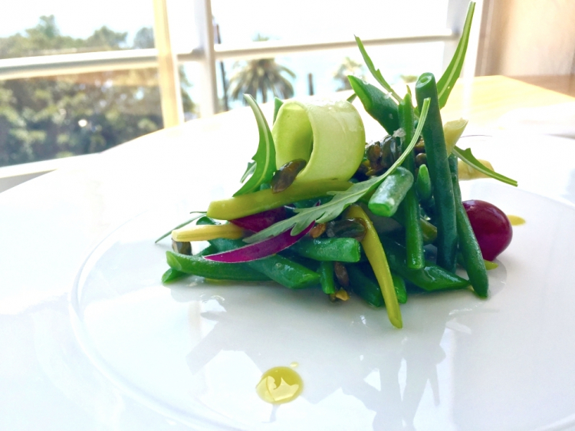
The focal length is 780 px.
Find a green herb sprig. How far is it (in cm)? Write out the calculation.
Position in the image: (339, 197)
Opposite edges: (245, 241), (428, 110)
Size in pixels = √((428 − 245)² + (241 − 110)²) = 225 px
Actual size ≈ 7.8 cm
Distance = focal length × actual size ÷ size in pixels = 780 × 7.8 ÷ 225 = 27.0 cm
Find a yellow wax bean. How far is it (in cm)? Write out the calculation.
Position in the image: (379, 264)
Opposite edges: (356, 205), (400, 326)
Size in pixels = √((400 − 356)² + (326 − 205)²) = 129 px
Actual size ≈ 4.4 cm
Distance = focal length × actual size ÷ size in pixels = 780 × 4.4 ÷ 129 = 26.6 cm
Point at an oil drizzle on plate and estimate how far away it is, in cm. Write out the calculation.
Position in the image: (279, 385)
Opposite edges: (255, 390), (302, 381)
Size in pixels = √((302 − 255)² + (390 − 381)²) = 48 px
Actual size ≈ 1.4 cm
Distance = focal length × actual size ÷ size in pixels = 780 × 1.4 ÷ 48 = 22.8 cm
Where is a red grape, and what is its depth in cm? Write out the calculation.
Position in the image: (489, 227)
Opposite edges: (476, 200), (501, 251)
Size in pixels = √((501 − 476)² + (251 − 200)²) = 57 px
Actual size ≈ 2.2 cm
Distance = focal length × actual size ÷ size in pixels = 780 × 2.2 ÷ 57 = 30.1 cm
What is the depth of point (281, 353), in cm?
24.3
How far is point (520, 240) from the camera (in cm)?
31.0
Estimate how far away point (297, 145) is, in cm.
28.8
